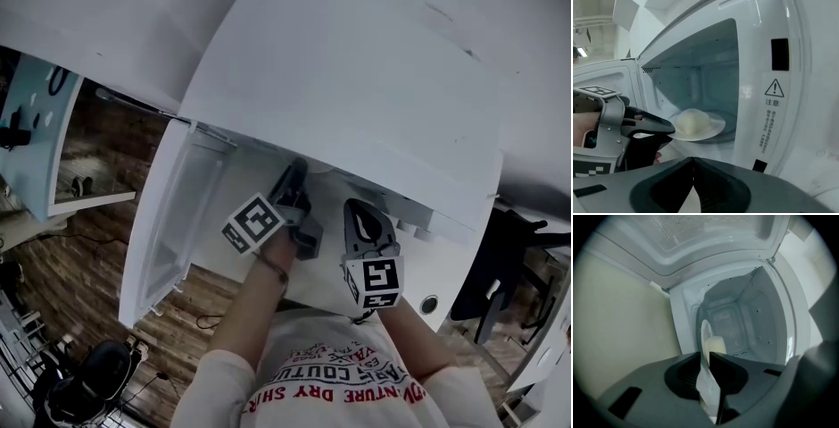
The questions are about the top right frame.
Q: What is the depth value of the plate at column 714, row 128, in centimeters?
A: 20.6 centimeters
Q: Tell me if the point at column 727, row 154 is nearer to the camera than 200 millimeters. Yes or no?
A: yes
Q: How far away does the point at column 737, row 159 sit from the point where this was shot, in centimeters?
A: 10.5 centimeters
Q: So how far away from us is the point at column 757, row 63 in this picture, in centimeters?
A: 6.7 centimeters
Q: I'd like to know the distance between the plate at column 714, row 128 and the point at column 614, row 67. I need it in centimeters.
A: 30.0 centimeters
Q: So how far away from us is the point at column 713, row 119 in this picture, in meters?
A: 0.236 meters
